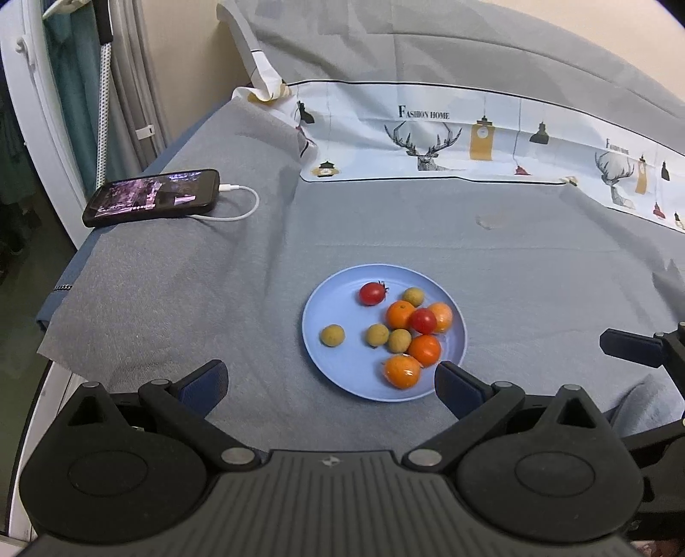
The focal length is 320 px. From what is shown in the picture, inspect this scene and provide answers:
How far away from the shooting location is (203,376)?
11.6cm

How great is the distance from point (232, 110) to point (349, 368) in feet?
1.326

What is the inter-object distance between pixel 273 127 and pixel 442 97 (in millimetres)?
410

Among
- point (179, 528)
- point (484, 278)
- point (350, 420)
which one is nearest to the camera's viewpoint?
point (179, 528)

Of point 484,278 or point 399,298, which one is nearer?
point 399,298

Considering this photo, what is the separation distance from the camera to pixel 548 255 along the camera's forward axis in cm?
48.3

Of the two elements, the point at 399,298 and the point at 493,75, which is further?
the point at 493,75

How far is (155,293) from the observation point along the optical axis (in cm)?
23.9

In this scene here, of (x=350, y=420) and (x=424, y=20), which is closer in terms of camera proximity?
(x=350, y=420)

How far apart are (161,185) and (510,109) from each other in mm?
748

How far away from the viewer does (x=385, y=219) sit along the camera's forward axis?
54.8 cm

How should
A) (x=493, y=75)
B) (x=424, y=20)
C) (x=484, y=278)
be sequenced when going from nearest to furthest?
(x=484, y=278)
(x=424, y=20)
(x=493, y=75)

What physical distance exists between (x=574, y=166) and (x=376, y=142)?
22.25 inches

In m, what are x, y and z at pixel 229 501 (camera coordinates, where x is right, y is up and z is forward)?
(-0.019, -0.038, 0.045)

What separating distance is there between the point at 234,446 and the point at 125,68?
2.814ft

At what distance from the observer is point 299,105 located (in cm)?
60.9

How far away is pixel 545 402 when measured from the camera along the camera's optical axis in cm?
8.0

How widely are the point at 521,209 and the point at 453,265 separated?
0.259 meters

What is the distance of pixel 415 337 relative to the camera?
14.00 inches

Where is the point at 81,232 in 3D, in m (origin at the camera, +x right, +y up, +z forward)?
(-0.839, 0.182, 0.809)

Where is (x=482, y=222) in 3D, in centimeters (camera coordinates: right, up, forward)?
(27.8, 12.1, 54.4)

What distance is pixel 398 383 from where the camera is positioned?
12.63 inches

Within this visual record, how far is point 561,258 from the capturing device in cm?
47.9
